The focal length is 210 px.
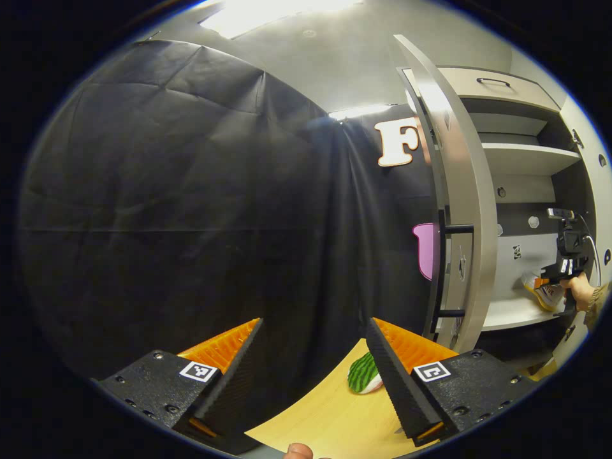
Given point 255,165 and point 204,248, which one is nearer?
point 204,248

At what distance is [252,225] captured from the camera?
566 mm

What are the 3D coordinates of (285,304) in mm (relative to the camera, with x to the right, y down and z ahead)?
(-75, 296, 666)

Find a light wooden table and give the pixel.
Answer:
[330, 417]

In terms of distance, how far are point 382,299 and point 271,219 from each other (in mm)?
855

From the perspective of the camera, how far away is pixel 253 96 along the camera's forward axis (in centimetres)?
53.6

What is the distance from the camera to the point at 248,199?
556 millimetres

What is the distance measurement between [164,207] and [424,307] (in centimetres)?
128.6

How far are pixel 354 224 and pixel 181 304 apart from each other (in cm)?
96.6

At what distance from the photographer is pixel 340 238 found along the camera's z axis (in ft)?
3.260

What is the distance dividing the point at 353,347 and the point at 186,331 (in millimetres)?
964

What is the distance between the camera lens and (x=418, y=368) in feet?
0.191

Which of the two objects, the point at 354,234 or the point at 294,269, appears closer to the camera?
the point at 294,269

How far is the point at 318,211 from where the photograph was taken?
2.787ft

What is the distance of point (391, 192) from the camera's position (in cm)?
103.2

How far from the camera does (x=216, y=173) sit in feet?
1.535

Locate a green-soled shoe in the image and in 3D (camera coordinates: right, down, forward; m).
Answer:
[363,374], at (0.213, 0.637, 0.576)

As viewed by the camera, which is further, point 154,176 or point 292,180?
point 292,180

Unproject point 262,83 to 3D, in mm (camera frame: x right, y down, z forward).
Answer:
(-170, -615, 564)
